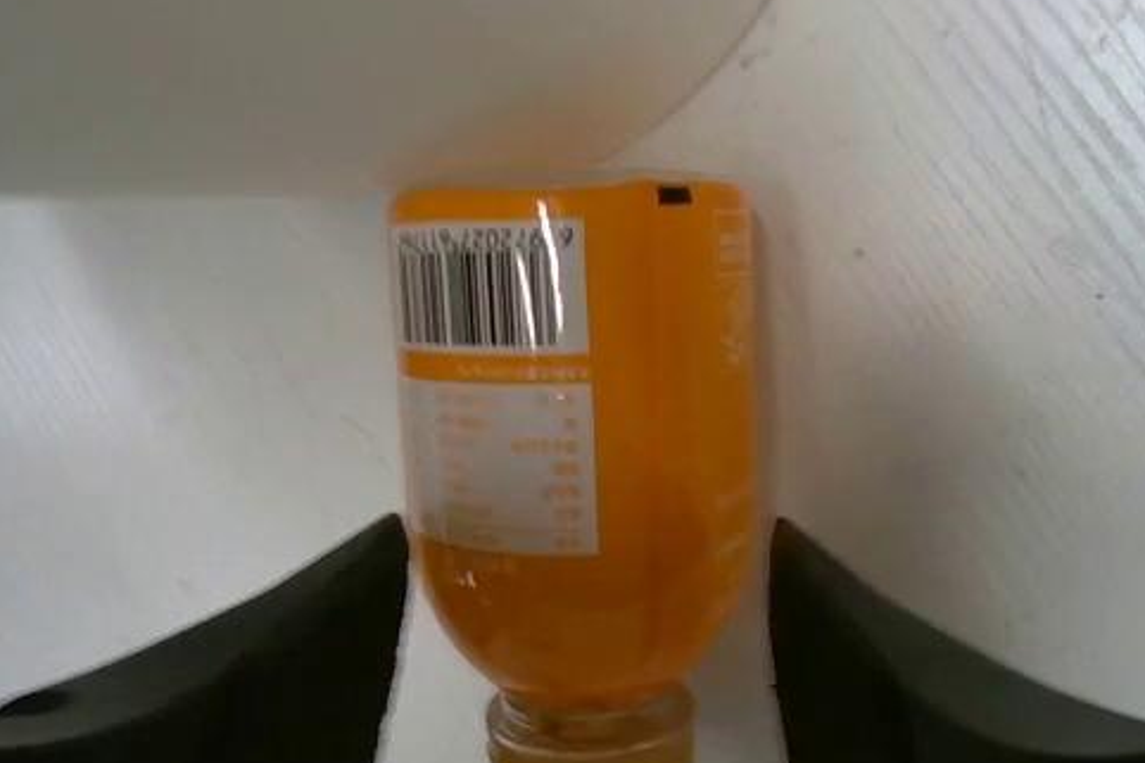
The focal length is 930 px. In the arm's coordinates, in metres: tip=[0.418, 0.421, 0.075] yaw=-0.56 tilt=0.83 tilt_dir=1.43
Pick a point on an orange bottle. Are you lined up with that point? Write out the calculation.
Orange bottle: pixel (580, 443)
Going straight down, the gripper lands at: (586, 536)
Offset right in the image ~ 0.007 m
Offset up in the image ~ 0.019 m
Image right, in the arm's axes = (cos(yaw), sin(yaw)) = (cos(-0.56), sin(-0.56)) = (0.847, -0.531)
Image up, in the arm's axes = (-sin(yaw), cos(yaw)) = (0.531, 0.847)
Move = offset right * image right + offset up * image up = 0.007 * (0.847, -0.531) + 0.019 * (0.531, 0.847) = (0.016, 0.012) m
New position = tip + move = (0.418, 0.421) + (0.016, 0.012) = (0.434, 0.433) m
Distance to move = sqrt(0.016**2 + 0.012**2) = 0.02000 m
Lined up (within 0.02 m)? 0.02000 >= 0.02, so no
